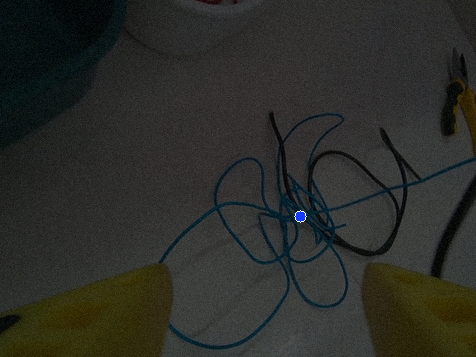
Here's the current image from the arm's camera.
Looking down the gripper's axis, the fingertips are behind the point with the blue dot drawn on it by 127 mm.
